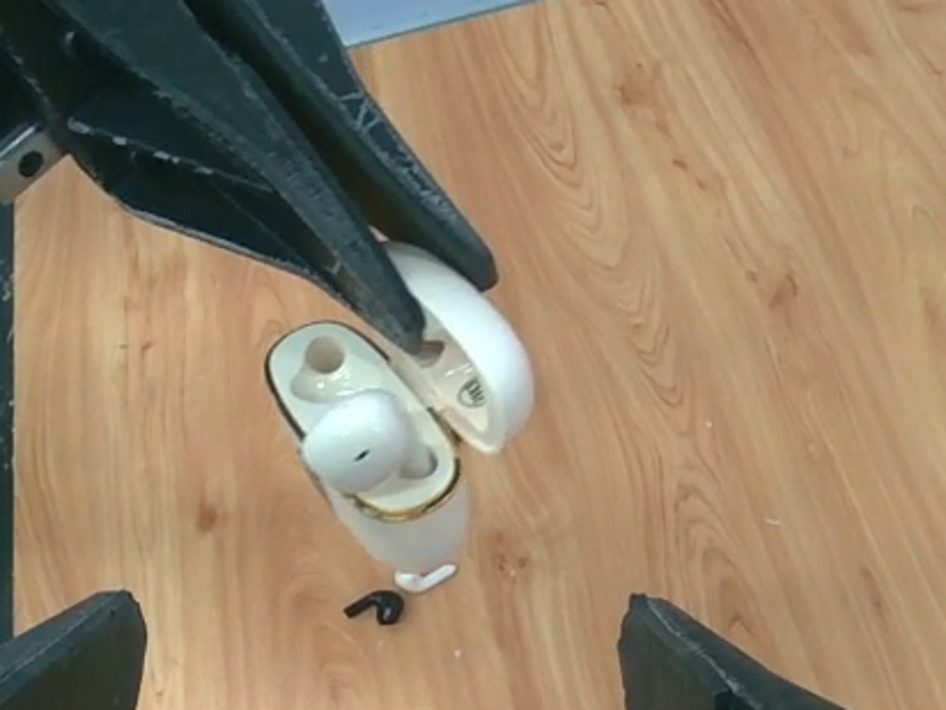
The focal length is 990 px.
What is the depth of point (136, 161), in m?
0.199
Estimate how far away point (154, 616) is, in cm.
53.5
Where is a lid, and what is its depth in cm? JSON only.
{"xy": [464, 373], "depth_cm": 17.3}
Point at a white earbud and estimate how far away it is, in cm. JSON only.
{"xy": [361, 446], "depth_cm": 16.4}
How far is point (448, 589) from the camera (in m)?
0.517
